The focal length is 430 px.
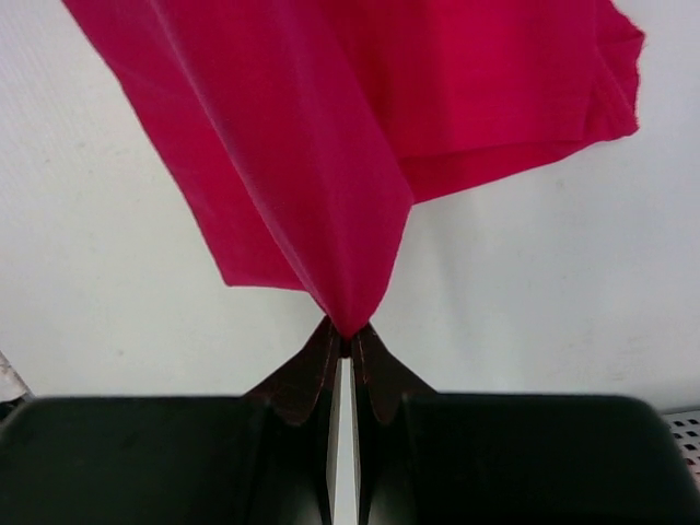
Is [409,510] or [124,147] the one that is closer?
[409,510]

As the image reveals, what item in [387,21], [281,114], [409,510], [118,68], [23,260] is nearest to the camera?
[409,510]

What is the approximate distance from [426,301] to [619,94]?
16.9 centimetres

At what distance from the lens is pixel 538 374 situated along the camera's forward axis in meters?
0.333

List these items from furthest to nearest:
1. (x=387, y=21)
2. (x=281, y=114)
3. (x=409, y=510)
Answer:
(x=387, y=21) > (x=281, y=114) > (x=409, y=510)

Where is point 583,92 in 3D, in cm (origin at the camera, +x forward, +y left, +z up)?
(23.2, -12.9, 9.1)

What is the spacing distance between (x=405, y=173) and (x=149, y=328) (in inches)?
8.72

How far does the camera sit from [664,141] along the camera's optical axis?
255 millimetres

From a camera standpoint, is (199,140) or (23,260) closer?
(199,140)

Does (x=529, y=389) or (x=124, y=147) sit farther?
(x=529, y=389)

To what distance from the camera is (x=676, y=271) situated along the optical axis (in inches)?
11.49

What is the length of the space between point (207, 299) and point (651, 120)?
12.08 inches

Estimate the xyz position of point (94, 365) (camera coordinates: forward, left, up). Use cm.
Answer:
(34.1, 20.1, -8.4)

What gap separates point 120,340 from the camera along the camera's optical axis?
33.0cm

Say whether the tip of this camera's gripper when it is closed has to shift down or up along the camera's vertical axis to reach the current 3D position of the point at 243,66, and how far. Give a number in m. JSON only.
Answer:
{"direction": "up", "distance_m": 0.091}

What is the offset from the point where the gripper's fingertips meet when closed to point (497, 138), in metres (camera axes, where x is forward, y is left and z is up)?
(0.096, -0.086, 0.091)

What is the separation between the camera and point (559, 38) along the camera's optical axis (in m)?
0.221

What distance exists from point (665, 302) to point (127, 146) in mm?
378

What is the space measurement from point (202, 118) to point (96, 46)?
6.9cm

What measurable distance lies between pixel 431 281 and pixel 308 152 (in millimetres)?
174

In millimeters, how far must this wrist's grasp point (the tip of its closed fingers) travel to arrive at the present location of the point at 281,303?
169

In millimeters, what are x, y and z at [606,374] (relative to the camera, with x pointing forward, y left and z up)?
(332, -203, -89)

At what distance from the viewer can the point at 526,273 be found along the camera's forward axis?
0.971 ft

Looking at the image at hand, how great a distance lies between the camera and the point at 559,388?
0.339 m

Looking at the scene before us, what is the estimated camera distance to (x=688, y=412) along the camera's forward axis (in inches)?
13.28

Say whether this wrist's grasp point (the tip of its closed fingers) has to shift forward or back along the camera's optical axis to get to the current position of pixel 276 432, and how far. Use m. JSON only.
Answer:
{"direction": "back", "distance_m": 0.110}

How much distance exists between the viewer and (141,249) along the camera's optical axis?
0.295 meters
